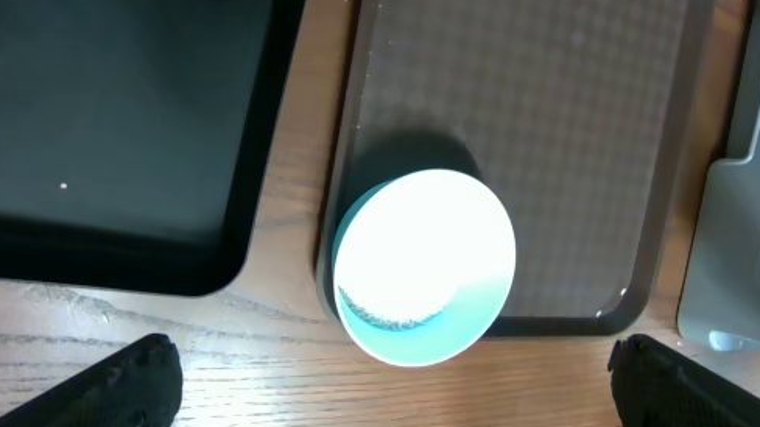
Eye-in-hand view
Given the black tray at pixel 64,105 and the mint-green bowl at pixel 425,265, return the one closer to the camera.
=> the black tray
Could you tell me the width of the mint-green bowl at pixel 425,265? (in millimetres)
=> roughly 116 mm
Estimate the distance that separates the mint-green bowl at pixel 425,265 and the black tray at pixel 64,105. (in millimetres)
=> roughly 225 mm
